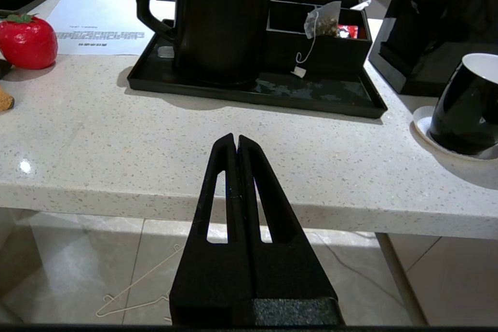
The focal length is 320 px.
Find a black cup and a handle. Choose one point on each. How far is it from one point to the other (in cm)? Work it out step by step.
Black cup: pixel (475, 113), depth: about 34.5 cm
Handle: pixel (147, 19), depth: about 42.3 cm
Gap across the image: about 40.3 cm
Depth gap = 42.3 - 34.5 = 7.8 cm
Total distance = sqrt(gap across the image^2 + depth gap^2) = sqrt(40.3^2 + 7.8^2) = 41.0 cm
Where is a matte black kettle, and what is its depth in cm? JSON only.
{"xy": [216, 35], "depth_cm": 41.3}
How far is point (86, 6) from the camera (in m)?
0.658
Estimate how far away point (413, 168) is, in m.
0.355
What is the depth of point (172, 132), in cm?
36.5
